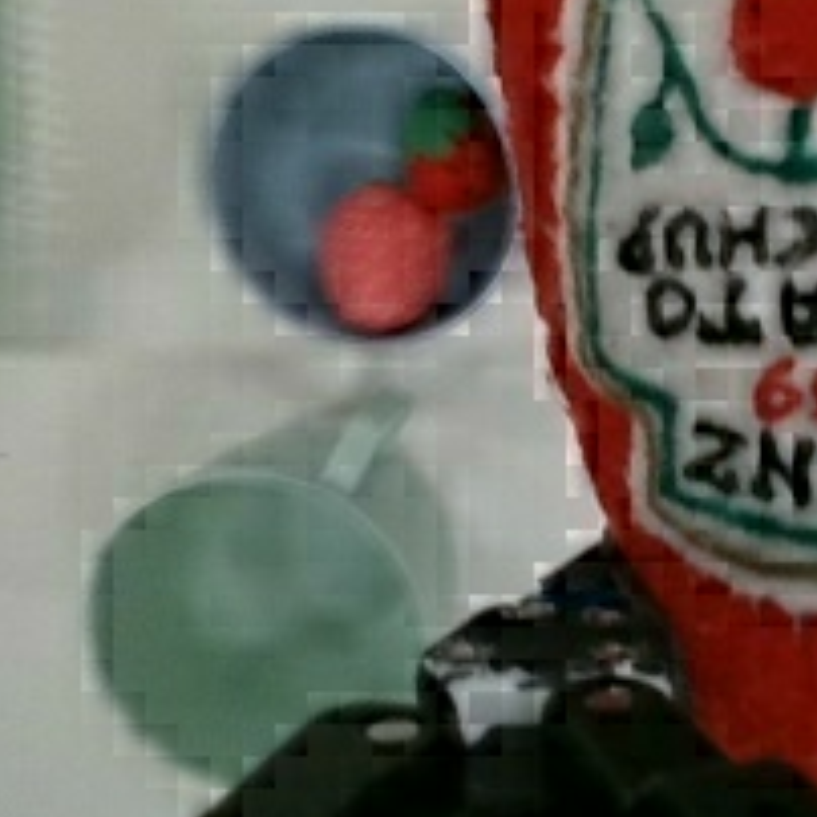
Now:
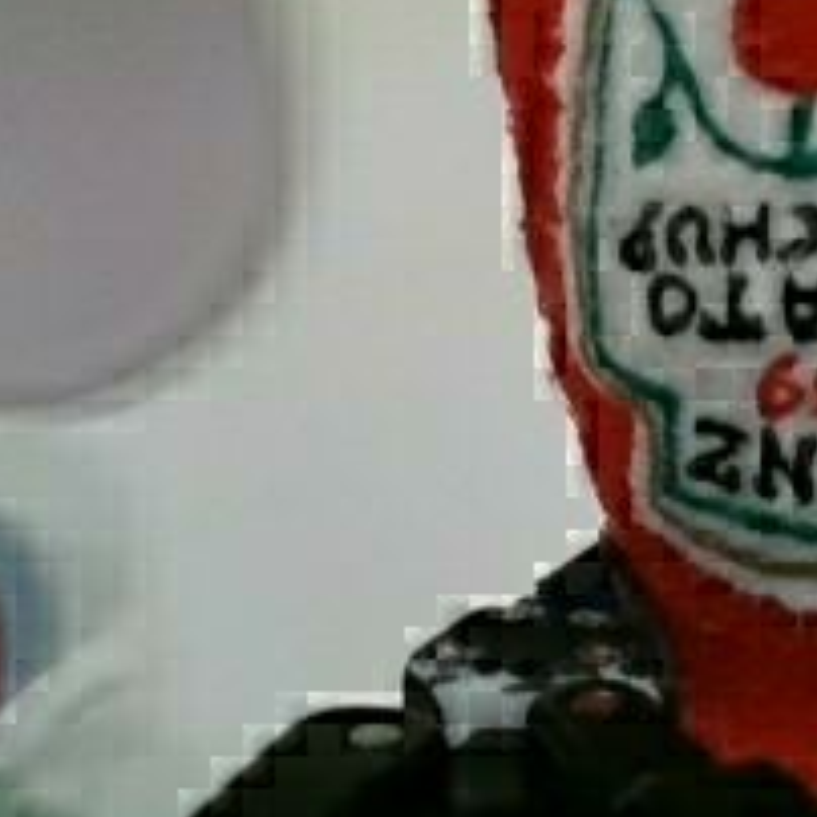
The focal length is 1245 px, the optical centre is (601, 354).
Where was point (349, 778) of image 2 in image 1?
on the gripper
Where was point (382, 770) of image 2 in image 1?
on the gripper
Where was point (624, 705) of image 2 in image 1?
on the gripper
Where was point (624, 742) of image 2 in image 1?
on the gripper
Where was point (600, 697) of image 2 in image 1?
on the gripper
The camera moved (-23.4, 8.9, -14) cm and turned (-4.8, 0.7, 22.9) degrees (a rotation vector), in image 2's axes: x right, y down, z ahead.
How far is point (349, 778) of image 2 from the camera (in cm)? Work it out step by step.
Same point in image 1: it moves with the camera, so can't triangulate
Estimated depth ≈ 9.8 cm
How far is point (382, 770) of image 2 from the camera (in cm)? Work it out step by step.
Same point in image 1: it moves with the camera, so can't triangulate
Estimated depth ≈ 9.9 cm
